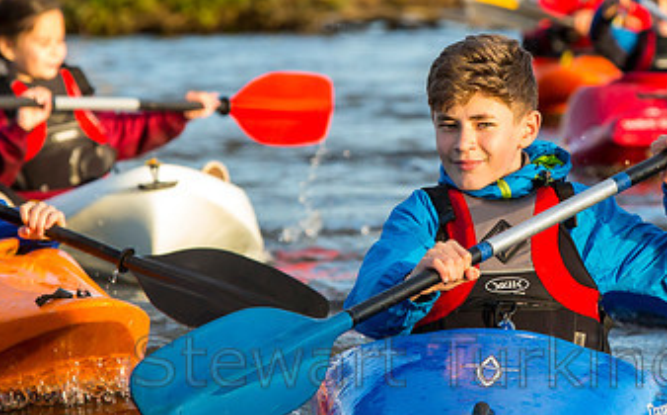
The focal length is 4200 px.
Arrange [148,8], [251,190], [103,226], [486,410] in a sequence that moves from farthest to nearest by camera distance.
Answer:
[148,8], [251,190], [103,226], [486,410]

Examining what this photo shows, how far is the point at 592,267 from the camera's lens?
874cm

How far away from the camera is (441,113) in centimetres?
839

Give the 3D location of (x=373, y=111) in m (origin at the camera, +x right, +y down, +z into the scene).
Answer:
(0.23, -0.54, 23.84)

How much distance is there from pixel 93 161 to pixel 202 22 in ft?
62.4

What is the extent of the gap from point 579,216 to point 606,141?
949 centimetres

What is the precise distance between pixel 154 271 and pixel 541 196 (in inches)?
72.3

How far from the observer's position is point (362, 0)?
35.8 metres

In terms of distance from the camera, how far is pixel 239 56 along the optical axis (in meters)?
30.2

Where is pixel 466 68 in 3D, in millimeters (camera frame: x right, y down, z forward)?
(263, -274, 8275)

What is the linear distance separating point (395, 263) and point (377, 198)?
30.8ft

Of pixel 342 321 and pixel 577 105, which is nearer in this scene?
pixel 342 321

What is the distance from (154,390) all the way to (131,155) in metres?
7.18

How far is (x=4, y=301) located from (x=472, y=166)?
193 cm

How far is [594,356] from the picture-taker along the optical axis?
837 cm

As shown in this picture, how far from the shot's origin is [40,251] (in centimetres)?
1066

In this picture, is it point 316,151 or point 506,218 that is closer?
point 506,218

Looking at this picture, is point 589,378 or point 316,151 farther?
point 316,151

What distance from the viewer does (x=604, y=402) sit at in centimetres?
820

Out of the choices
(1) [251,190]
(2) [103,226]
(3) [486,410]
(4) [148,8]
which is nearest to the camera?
(3) [486,410]

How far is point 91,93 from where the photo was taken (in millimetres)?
14985

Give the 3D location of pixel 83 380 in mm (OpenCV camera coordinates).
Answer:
(-626, 433, 10570)

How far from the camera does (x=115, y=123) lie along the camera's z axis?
15.5m
